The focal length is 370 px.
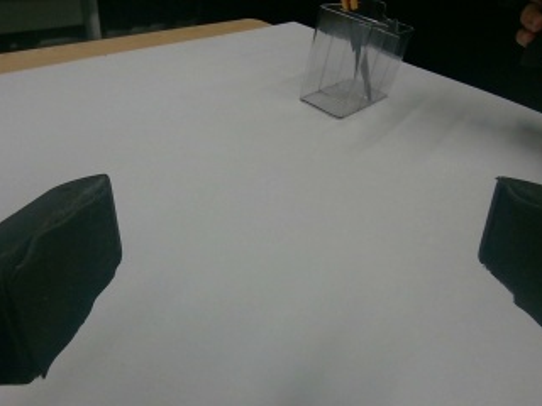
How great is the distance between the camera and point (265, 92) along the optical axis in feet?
1.42

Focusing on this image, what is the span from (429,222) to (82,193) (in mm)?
269

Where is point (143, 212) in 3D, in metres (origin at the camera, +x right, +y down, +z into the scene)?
(-0.085, 0.006, 0.244)

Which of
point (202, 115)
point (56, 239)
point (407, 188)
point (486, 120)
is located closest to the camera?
point (56, 239)

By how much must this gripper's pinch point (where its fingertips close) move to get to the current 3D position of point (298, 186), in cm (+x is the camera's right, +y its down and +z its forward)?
(1.1, -1.9, 18.1)

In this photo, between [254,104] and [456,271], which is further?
[254,104]

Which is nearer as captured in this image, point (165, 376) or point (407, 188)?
point (165, 376)

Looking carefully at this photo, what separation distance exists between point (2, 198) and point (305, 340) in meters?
0.21

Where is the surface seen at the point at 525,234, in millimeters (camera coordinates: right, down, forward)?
(51, 6, 73)

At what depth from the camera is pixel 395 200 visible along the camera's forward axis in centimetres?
30.2

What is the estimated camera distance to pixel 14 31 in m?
1.48

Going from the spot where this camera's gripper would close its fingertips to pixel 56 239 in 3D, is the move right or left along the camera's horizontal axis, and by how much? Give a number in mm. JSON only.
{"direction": "left", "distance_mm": 49}

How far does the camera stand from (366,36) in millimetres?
364

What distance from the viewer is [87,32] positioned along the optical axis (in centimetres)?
177.0

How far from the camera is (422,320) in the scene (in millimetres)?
212

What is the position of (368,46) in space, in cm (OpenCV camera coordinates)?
(9.9, -15.9, 36.9)

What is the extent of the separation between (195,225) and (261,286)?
63 mm

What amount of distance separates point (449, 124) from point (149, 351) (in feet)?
1.40

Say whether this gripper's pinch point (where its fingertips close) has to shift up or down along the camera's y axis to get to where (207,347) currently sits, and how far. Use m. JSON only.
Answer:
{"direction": "down", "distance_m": 0.064}

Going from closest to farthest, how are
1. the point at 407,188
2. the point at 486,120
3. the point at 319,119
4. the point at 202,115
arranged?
the point at 407,188 < the point at 202,115 < the point at 319,119 < the point at 486,120

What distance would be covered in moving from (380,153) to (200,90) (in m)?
0.20

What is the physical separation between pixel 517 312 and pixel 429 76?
1.575ft

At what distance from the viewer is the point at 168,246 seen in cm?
22.4

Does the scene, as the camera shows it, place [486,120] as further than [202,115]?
Yes

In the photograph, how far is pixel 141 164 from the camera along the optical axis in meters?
0.28

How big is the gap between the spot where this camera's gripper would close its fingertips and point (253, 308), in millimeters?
104

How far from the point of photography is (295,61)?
54.0 centimetres
